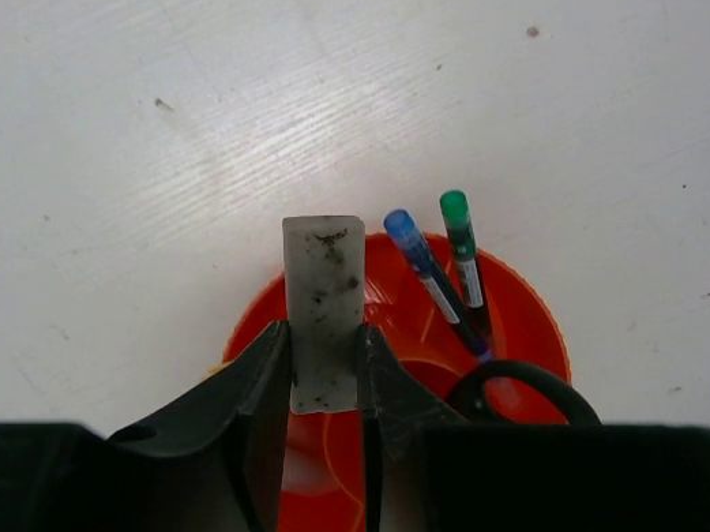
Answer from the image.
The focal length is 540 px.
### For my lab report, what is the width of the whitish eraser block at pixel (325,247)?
About 19 millimetres

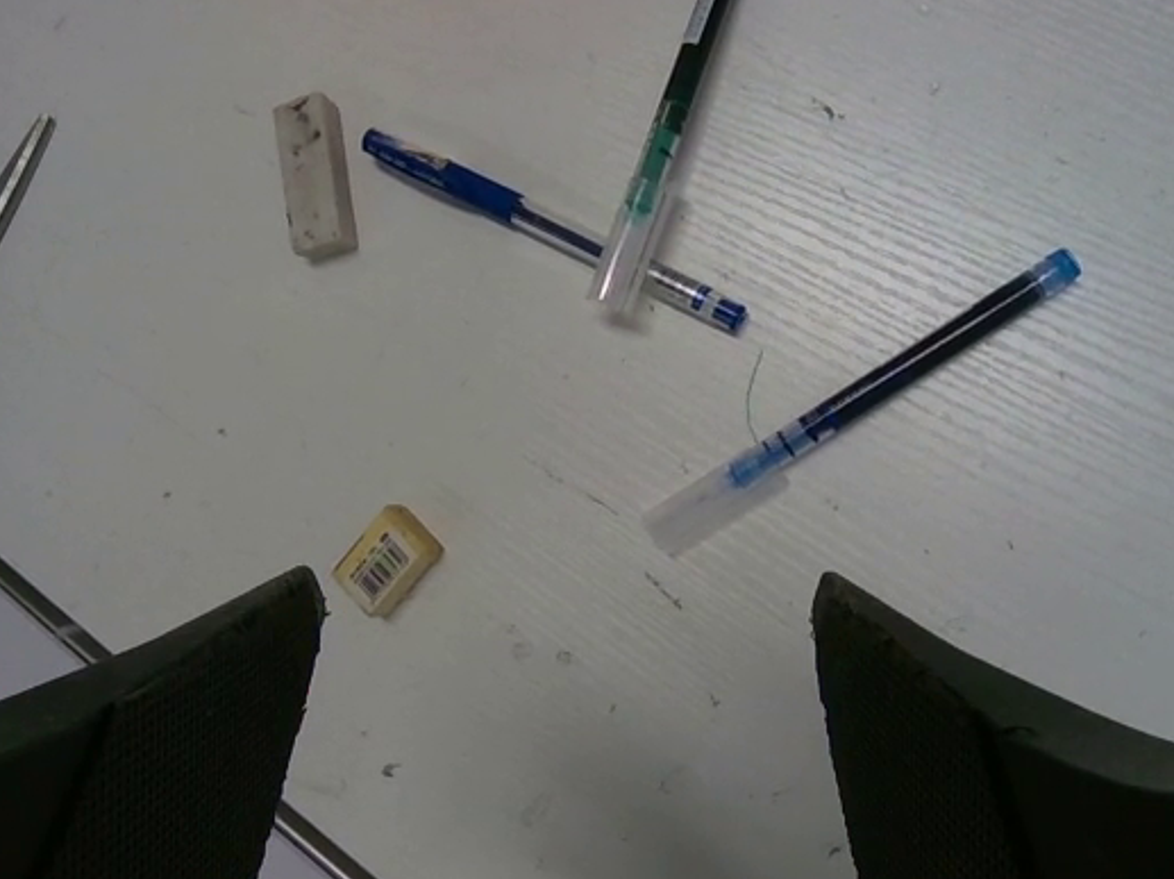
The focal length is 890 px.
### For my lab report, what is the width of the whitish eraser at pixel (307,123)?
About 24 millimetres

